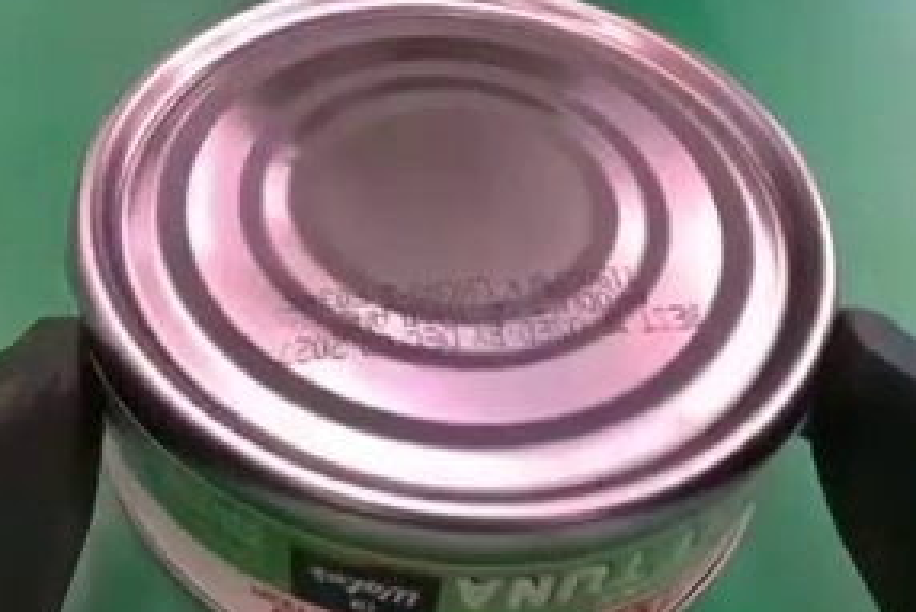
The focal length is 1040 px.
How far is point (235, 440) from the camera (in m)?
0.087
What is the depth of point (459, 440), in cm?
8.8
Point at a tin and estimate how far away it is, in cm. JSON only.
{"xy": [449, 347], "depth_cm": 9.4}
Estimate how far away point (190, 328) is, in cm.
9.5
